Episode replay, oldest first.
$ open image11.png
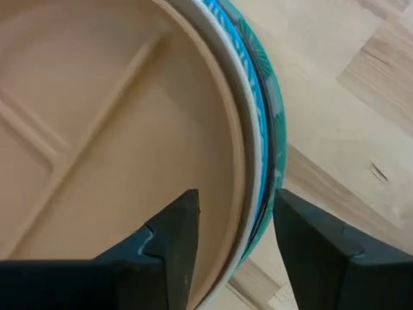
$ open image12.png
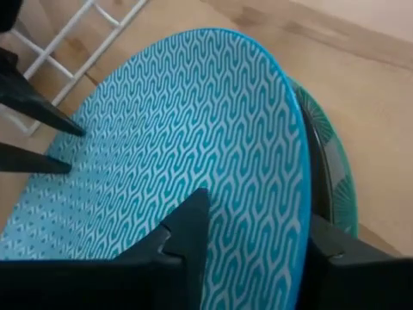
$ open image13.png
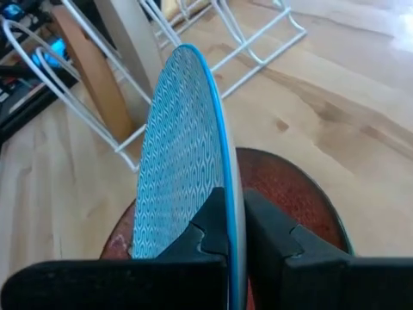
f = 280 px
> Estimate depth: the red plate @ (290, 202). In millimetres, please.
205
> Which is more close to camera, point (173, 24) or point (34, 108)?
point (173, 24)
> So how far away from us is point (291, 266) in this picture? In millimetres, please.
54
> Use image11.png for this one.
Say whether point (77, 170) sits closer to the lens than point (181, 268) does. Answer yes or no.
No
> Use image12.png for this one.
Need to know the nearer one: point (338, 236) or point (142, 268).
point (142, 268)
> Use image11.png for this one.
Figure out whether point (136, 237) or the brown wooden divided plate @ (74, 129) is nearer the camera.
point (136, 237)
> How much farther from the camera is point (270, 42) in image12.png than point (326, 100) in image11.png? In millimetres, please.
38
